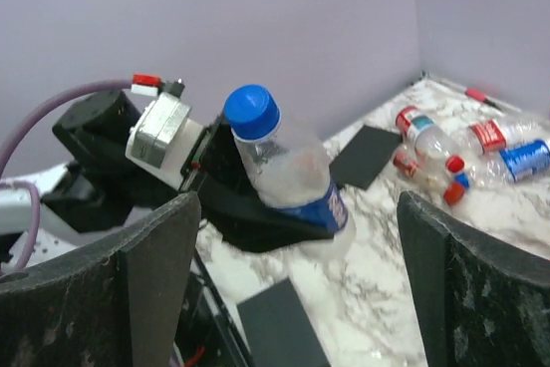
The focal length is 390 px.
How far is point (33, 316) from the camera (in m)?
0.06
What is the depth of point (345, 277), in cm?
66.4
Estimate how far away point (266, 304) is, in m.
0.64
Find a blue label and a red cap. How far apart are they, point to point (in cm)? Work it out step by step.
Blue label: pixel (531, 158), depth ≈ 69.6 cm
Red cap: pixel (453, 163), depth ≈ 73.5 cm
Gap across the image ≈ 12.7 cm
Depth gap = 73.5 - 69.6 = 3.9 cm
Total distance = sqrt(gap across the image^2 + depth gap^2) = sqrt(12.7^2 + 3.9^2) = 13.3 cm
